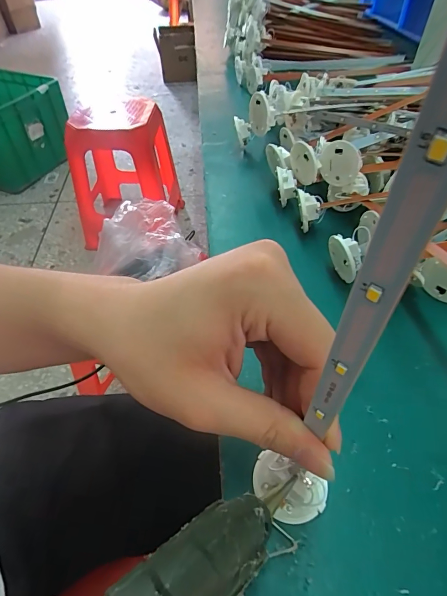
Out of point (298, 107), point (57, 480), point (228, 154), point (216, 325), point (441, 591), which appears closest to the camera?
point (216, 325)

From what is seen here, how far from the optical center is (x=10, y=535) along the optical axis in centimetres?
28.5

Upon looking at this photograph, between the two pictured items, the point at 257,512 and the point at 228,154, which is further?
the point at 228,154

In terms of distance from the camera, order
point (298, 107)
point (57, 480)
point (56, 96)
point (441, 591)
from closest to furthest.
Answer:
1. point (441, 591)
2. point (57, 480)
3. point (298, 107)
4. point (56, 96)

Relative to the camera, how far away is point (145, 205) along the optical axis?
683mm

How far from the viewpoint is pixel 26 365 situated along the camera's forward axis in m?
0.244

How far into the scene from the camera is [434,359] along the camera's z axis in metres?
0.246

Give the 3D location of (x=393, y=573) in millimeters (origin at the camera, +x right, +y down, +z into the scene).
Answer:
(80, 129, 170)

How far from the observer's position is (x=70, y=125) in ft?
3.991

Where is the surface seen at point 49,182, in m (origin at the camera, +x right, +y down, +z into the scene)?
(-0.918, -0.607, 1.914)

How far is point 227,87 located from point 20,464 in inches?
24.60

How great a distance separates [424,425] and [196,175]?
74.89 inches

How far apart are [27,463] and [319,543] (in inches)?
10.16

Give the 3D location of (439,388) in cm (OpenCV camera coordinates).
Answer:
(13.9, 5.8, 23.3)

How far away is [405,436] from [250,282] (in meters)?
0.157

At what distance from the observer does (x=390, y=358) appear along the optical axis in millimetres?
245

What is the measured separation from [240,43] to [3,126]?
1.469m

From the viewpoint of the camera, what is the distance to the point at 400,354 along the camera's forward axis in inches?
9.74

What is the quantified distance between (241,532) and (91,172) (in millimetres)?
1469

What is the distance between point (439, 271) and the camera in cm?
26.8

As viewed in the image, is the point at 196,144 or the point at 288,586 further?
the point at 196,144

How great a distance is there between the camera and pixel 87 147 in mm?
1246
